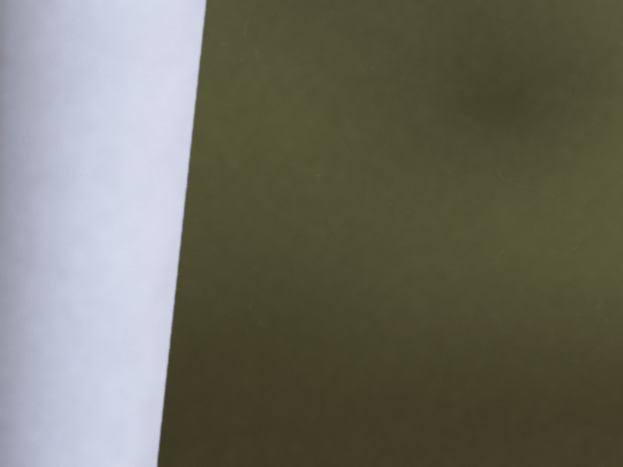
The z-distance from the camera to the surface at column 586, row 303 is 1.33 m.
The surface at column 182, row 282 has a depth from the camera of 1.31 m.
The distance from the camera to the surface at column 466, row 374 comes out to 1.38 m.
The distance from the camera to the surface at column 502, row 411 comes out to 1.41 m.
Straight-line distance, the surface at column 533, row 178 to the surface at column 586, row 303: 0.13 m.
Straight-line distance, the surface at column 182, row 282 to the surface at column 502, row 411: 0.26 m.
Of the surface at column 385, row 359 and the surface at column 127, row 128, the one farther from the camera is the surface at column 385, row 359.
Measured from the camera, the surface at column 533, row 178 is 1.24 m away.
